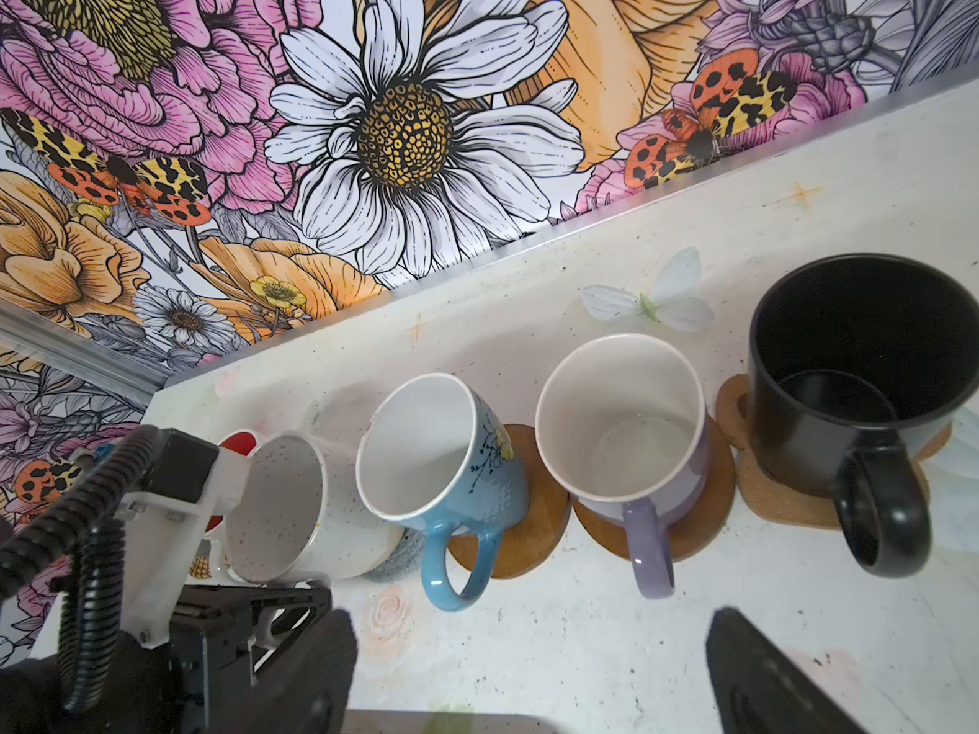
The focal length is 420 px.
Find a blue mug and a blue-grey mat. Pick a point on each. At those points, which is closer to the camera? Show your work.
Blue mug: at (436, 452), depth ≈ 29.1 cm
Blue-grey mat: at (399, 558), depth ≈ 33.6 cm
Compare the depths: 29.1 < 33.6
Closer to the camera: blue mug
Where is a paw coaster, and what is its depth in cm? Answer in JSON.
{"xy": [778, 496], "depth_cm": 24.7}
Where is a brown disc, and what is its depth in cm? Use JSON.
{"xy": [526, 535], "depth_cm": 29.6}
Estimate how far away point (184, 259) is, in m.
0.510
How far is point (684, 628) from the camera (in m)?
0.242
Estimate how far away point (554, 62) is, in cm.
34.4
